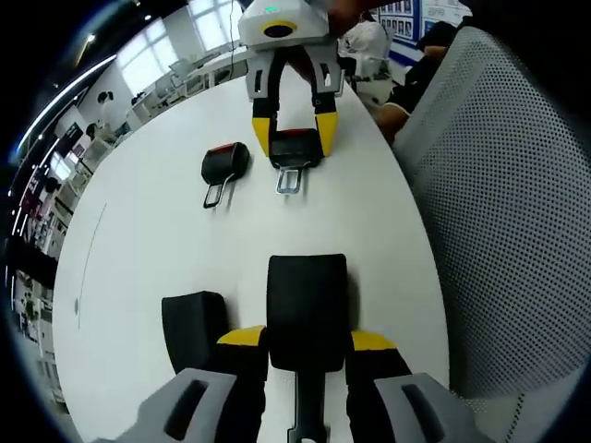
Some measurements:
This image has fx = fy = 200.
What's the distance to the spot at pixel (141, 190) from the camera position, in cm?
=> Approx. 24.9 centimeters.
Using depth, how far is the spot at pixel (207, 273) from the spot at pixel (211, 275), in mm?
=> Approx. 6 millimeters.
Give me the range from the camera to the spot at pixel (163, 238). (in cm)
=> Approx. 19.6 centimeters.
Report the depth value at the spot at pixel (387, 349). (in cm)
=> Approx. 7.5 centimeters.
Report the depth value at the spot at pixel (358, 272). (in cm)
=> Approx. 15.5 centimeters.
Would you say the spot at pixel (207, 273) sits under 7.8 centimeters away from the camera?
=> No.
